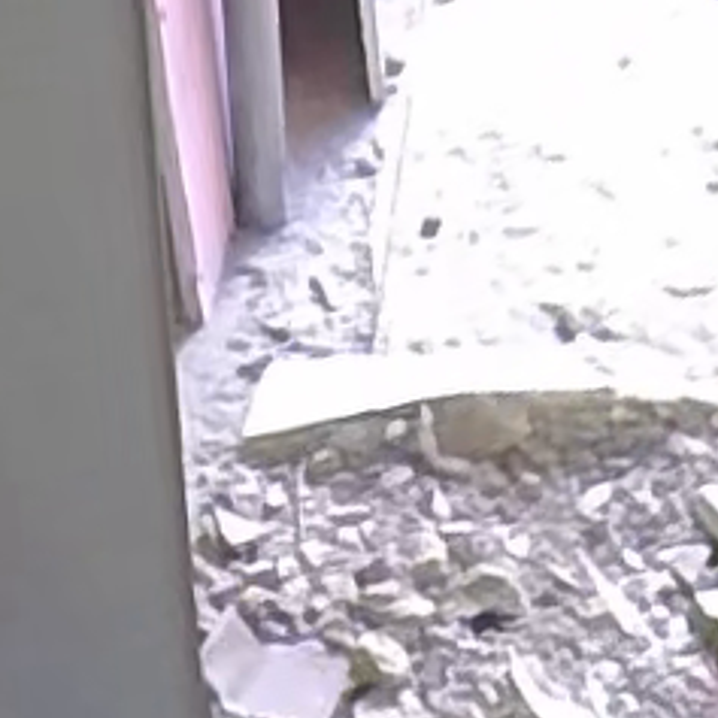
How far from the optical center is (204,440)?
3.571ft

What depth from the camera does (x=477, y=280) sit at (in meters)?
1.245

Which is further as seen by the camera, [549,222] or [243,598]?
[549,222]

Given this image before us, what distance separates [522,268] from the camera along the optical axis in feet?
4.118

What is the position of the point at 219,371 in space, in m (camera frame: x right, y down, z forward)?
(-0.094, 0.008, 1.148)

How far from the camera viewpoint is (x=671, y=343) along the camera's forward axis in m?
1.151

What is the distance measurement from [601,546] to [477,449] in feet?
0.366

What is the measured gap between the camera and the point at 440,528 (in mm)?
994

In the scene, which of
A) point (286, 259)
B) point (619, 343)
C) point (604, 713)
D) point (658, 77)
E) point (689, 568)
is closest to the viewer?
point (604, 713)

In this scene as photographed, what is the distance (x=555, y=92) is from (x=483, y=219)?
8.87 inches

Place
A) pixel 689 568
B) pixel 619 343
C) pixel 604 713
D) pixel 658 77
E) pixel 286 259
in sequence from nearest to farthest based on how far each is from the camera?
pixel 604 713
pixel 689 568
pixel 619 343
pixel 286 259
pixel 658 77

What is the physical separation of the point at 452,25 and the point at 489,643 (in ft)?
3.020

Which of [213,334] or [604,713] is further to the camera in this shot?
[213,334]

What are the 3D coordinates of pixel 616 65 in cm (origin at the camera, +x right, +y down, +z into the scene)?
(23.4, -26.7, 156.2)

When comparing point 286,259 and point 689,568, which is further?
point 286,259

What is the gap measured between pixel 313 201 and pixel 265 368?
0.255 m

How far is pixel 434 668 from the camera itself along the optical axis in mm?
889

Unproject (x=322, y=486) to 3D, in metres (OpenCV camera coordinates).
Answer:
(-0.022, 0.078, 1.038)

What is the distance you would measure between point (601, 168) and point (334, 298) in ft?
0.897

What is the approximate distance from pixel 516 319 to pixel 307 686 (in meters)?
0.392

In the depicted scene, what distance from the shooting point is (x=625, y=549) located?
0.975 metres

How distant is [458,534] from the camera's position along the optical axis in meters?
0.987

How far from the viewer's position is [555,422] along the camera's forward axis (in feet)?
3.545
